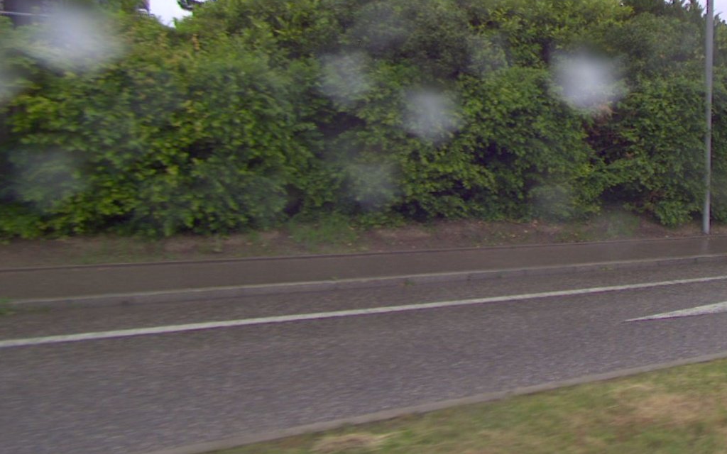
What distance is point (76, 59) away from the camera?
32.8 feet

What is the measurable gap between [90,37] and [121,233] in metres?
2.70

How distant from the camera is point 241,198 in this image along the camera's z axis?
10.5 m

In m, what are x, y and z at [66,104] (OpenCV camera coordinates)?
(-3.65, -1.50, 9.46)

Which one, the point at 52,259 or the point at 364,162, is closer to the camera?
the point at 52,259

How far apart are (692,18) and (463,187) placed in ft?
25.6

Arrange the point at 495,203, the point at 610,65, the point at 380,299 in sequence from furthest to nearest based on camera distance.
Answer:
1. the point at 610,65
2. the point at 495,203
3. the point at 380,299

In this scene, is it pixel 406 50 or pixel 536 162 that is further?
pixel 536 162

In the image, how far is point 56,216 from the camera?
963 cm

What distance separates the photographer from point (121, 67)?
9.69 m

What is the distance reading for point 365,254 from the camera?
421 inches

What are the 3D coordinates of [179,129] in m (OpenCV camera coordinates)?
(-2.39, -1.26, 9.75)

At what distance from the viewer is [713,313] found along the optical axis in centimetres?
691

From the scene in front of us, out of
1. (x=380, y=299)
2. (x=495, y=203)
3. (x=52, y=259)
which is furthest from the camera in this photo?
(x=495, y=203)

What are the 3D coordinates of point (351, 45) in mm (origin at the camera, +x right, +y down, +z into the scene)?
(-183, -2834, 11402)

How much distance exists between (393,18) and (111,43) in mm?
4130

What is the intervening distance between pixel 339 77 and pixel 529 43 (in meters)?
5.11

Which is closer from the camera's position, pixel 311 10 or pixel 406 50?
pixel 406 50

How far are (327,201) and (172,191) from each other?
258cm

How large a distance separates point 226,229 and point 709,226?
964 centimetres

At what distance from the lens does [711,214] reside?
14.1 meters

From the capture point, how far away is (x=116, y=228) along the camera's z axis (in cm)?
996

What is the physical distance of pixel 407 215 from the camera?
38.6ft
